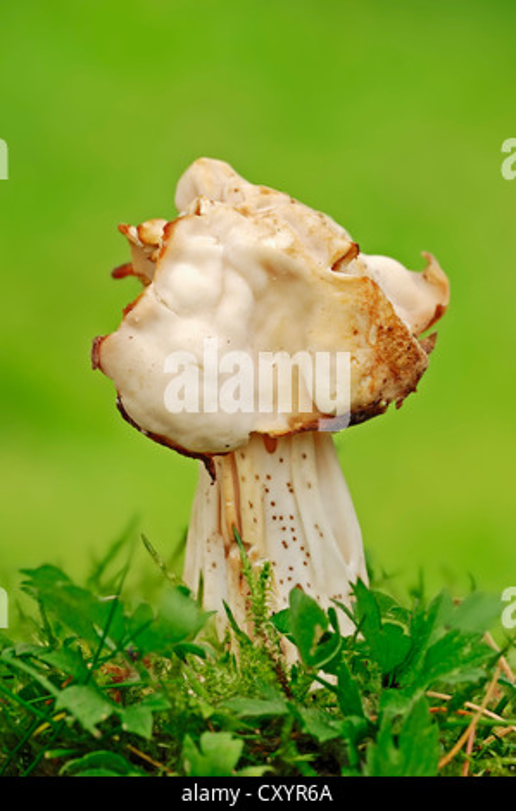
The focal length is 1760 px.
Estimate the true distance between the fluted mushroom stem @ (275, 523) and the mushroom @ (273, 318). ~1.2 inches
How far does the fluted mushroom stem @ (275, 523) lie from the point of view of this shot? The depth is 10.0 inches.
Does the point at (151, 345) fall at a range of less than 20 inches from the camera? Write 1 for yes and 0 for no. 1
